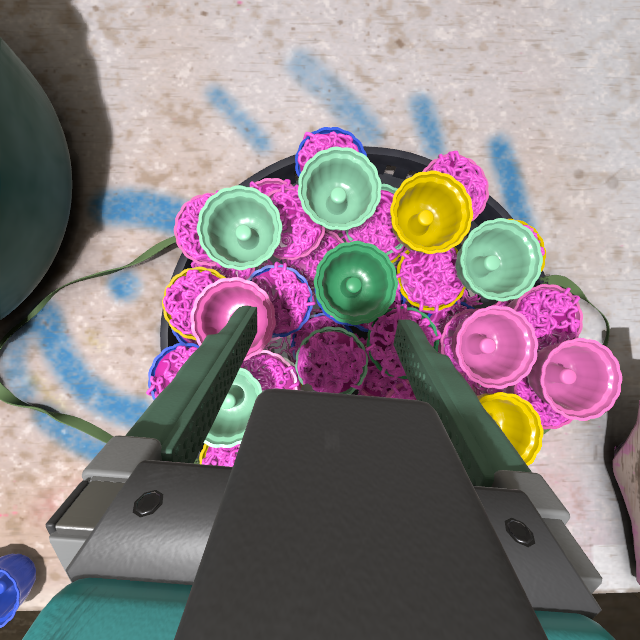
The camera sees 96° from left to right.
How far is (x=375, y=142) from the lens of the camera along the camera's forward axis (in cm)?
29.9

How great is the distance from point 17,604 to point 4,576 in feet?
0.112

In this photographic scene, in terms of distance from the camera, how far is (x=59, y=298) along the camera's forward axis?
291 mm

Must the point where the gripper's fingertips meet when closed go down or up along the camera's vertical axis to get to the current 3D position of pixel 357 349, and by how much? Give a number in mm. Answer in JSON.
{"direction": "down", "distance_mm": 21}

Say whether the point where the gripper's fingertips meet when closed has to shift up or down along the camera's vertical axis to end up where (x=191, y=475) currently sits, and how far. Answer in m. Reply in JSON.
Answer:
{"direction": "down", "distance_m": 0.027}

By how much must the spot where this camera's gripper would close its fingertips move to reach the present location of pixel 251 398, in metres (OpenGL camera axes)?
(-0.058, -0.059, -0.059)

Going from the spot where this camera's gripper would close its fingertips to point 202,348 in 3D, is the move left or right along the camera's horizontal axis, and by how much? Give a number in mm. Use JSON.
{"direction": "left", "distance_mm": 52}

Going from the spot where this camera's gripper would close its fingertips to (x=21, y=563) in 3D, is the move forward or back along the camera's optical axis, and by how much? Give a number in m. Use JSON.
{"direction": "forward", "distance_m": 0.108}

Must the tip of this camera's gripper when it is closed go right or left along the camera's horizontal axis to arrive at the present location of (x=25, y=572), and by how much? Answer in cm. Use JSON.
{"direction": "left", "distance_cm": 28.4}

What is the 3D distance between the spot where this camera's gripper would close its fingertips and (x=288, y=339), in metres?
0.130

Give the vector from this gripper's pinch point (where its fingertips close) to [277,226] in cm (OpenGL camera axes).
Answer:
(-3.4, 7.0, -3.7)

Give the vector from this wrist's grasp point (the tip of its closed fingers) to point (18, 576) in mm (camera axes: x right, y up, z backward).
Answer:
(-284, -235, -99)

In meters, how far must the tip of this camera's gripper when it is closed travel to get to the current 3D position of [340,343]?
0.068

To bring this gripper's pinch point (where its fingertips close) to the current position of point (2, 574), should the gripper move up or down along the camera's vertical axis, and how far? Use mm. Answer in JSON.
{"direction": "down", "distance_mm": 251}

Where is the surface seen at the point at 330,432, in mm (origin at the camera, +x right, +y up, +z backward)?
(2, -16, -42)

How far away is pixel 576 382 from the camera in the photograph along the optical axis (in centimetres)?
23.0

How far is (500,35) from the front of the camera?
0.302 m

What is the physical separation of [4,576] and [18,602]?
0.113 ft

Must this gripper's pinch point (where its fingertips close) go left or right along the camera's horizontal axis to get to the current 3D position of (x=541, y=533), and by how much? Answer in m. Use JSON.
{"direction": "right", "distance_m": 0.036}

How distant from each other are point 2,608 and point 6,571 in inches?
2.02
